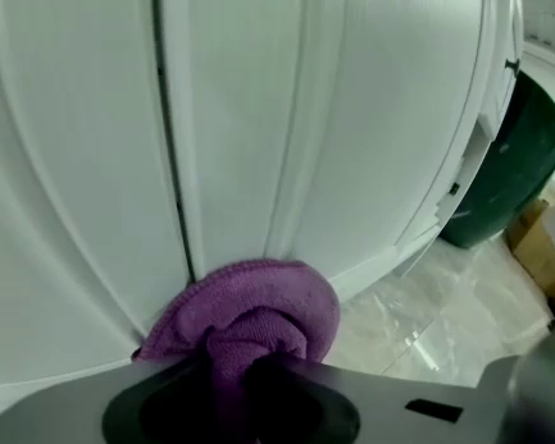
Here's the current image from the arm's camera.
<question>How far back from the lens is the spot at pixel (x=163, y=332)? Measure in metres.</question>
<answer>That's 0.072 m.</answer>
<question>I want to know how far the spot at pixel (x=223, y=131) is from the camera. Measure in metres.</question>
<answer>The camera is 0.050 m from the spot at pixel (x=223, y=131).</answer>
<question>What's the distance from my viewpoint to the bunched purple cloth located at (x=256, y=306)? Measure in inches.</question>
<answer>Approximately 3.4 in.</answer>
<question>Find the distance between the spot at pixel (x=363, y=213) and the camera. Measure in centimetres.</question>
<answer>I'd estimate 13.2 cm.</answer>
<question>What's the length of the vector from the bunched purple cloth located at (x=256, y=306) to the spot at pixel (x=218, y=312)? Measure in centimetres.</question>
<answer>Estimated: 1.9 cm.</answer>
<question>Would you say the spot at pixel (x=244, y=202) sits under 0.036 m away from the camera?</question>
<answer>no</answer>
